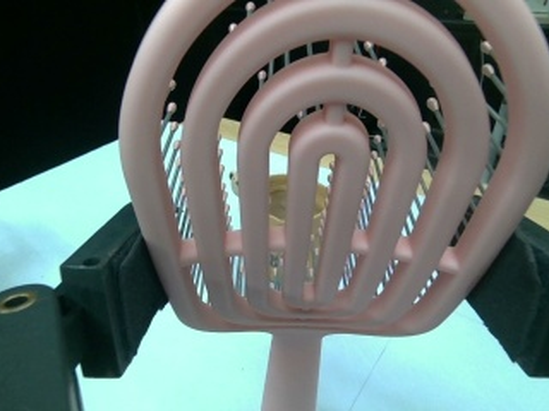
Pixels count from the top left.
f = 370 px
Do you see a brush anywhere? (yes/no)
Yes.
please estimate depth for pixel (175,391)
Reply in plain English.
Depth: 0.258m.
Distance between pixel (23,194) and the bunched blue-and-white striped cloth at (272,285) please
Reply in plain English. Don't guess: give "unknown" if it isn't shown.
unknown
